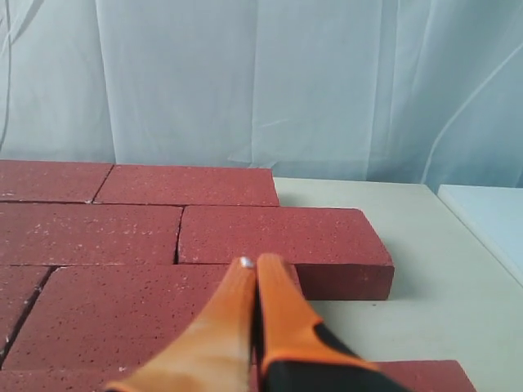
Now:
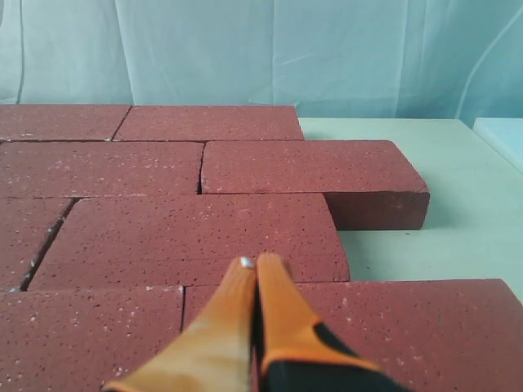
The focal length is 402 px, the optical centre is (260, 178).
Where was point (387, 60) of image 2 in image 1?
[359, 127]
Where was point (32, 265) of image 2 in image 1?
[7, 340]
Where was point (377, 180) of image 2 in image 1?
[346, 251]
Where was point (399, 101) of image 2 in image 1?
[369, 165]
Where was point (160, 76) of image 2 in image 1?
[143, 133]
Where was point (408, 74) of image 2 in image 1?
[377, 140]
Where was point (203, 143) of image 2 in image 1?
[182, 207]
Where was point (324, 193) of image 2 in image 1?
[295, 265]
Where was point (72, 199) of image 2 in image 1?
[49, 268]
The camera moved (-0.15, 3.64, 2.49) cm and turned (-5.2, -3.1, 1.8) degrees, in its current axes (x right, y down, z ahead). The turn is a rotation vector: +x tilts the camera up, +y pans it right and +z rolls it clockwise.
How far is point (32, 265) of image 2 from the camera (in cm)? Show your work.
Match in image 1: (7, 340)
Lens distortion: small
With the camera's turn undone = (7, 340) rotated by (5.2, 3.1, -1.8) degrees = (48, 302)
Shift in y = 302 - 265 = 37 px
Pixels from centre = 302 - 178 = 124 px
Depth = (focal length * move down - pixels from centre * move ahead) / shift = (402 * 3.64 - 124 * 2.49) / 37 = (1463.28 - 308.76) / 37 = 1154.52 / 37 = 31.2 cm
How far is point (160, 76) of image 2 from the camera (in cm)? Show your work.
Match in image 1: (143, 133)
Lens distortion: small
With the camera's turn undone = (143, 133) rotated by (5.2, 3.1, -1.8) degrees = (163, 100)
Shift in y = 100 - 76 = 24 px
Pixels from centre = 100 - 178 = -78 px
Depth = (focal length * move down - pixels from centre * move ahead) / shift = (402 * 3.64 - (-78) * 2.49) / 24 = (1463.28 - (-194.22)) / 24 = 1657.5 / 24 = 69.1 cm
